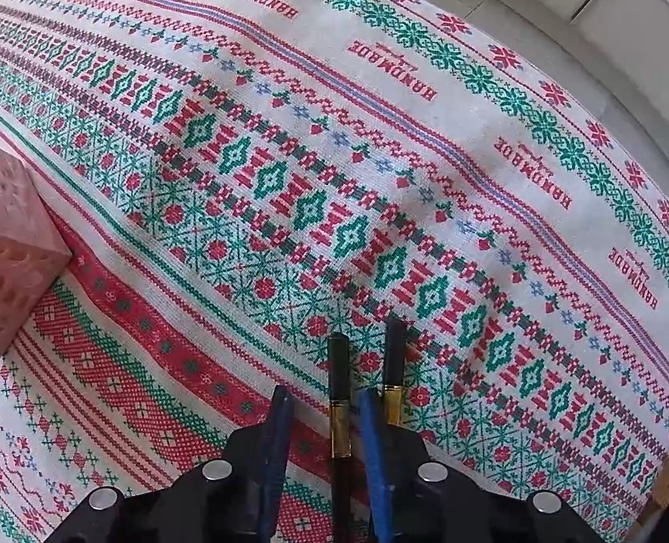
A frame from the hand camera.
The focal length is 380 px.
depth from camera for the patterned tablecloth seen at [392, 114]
approximately 135 mm
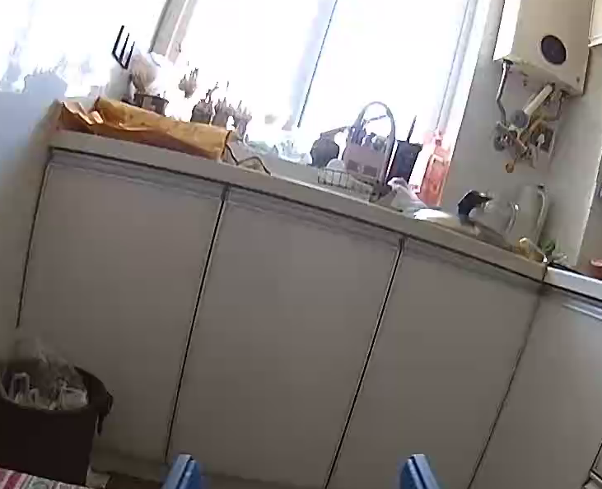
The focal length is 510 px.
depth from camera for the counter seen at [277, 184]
approximately 1062 mm
